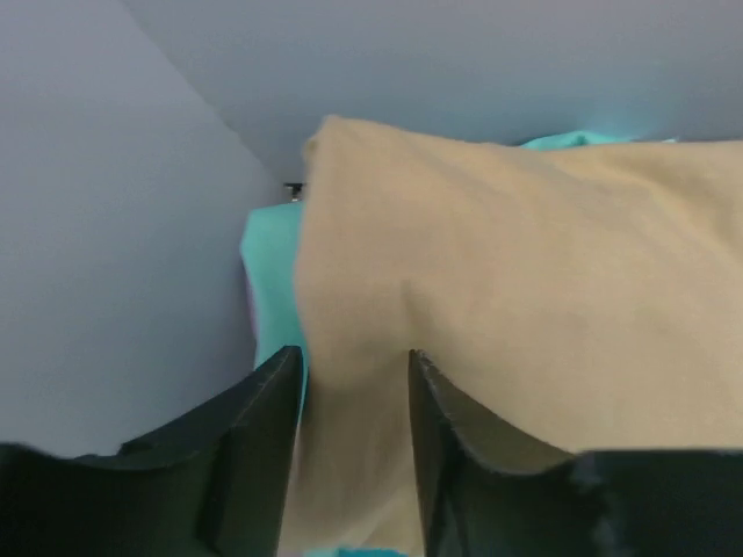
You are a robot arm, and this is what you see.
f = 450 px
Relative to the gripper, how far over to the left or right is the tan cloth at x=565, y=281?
Approximately 86 mm to the right.
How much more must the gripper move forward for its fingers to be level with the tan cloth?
Something like 43 mm.
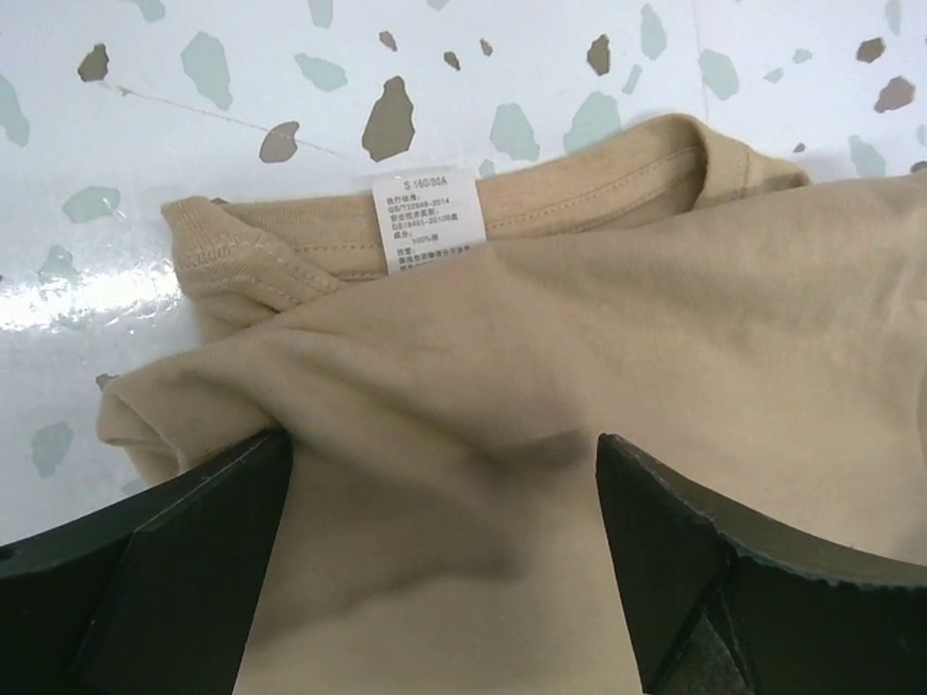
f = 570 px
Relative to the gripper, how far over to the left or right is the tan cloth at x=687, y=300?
Approximately 74 mm to the right.
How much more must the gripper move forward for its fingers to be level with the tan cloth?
Something like 45 mm.
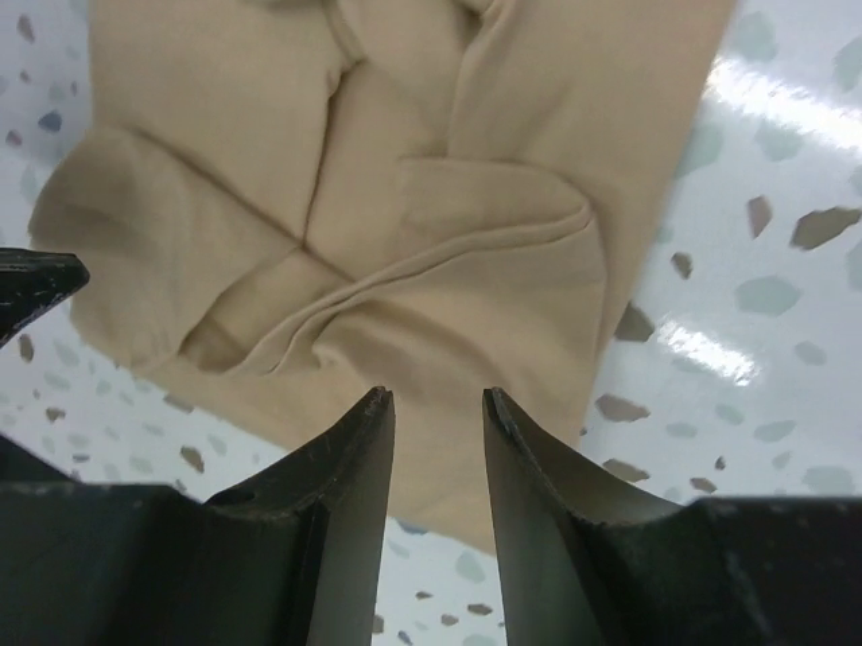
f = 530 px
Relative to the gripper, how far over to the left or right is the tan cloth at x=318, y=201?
Approximately 50 mm to the left.
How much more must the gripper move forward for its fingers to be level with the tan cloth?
Something like 100 mm.
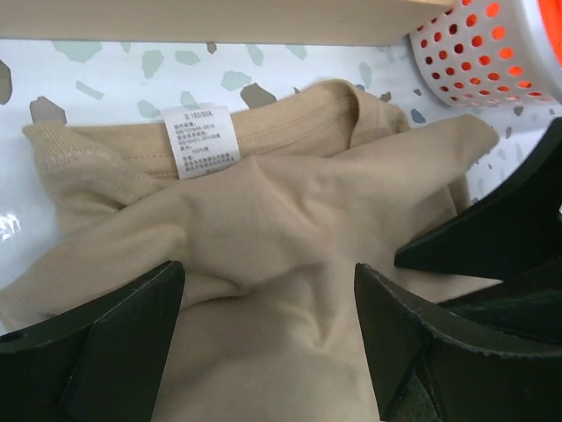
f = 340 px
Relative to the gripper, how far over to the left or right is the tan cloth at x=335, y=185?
Approximately 32 mm to the right.
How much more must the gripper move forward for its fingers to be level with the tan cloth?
Something like 44 mm.
